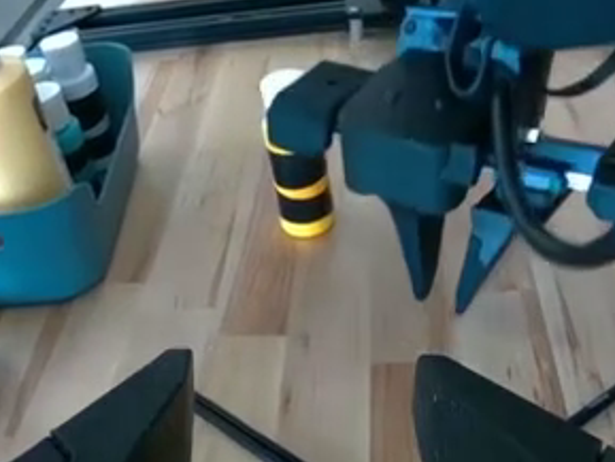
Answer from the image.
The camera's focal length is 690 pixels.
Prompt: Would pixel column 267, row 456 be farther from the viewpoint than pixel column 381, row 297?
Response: no

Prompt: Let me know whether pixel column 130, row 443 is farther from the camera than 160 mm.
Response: no

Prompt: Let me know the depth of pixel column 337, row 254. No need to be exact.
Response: 415 mm

